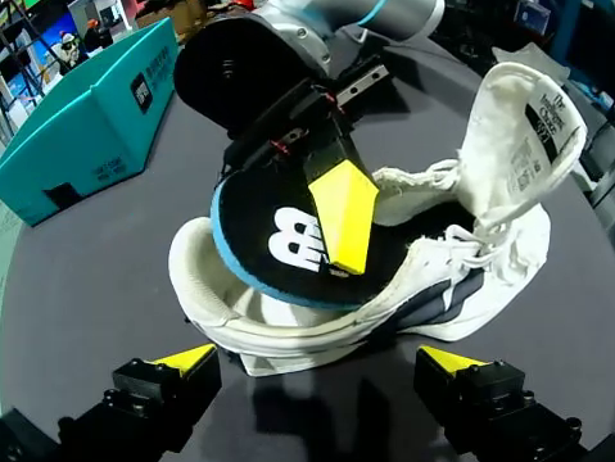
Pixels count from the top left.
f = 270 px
<question>From where the camera stands, is the surface at 140,191 or the surface at 242,412 closer?</question>
<answer>The surface at 242,412</answer>
<question>Does the surface at 230,356 sit beyond the 8 centimetres mark from the camera? Answer yes or no.</question>
<answer>Yes</answer>
<question>What distance is the surface at 113,258 from the camera at? Roughly is fine. Don't use digits.</question>
<answer>Twenty-five centimetres</answer>
<question>How much distance separates the camera from the surface at 141,139? Roughly is fine. Don't use digits.</question>
<answer>Thirty-one centimetres</answer>
<question>The surface at 442,326 — depth? Roughly is fine. Don't use digits.</question>
<answer>Seventeen centimetres</answer>
<question>Could you work out the distance between the surface at 141,139 and the surface at 230,356? Roughly is fine. Don't use digits.</question>
<answer>Thirty-one centimetres</answer>
<question>Estimate depth: the surface at 275,424. Roughly is fine. Don't use digits.</question>
<answer>Sixteen centimetres</answer>
<question>How far would I have to move to get from the surface at 442,326 to the surface at 275,424 in a straight line? Roughly is fine. Don't use digits.</question>
<answer>Fourteen centimetres</answer>
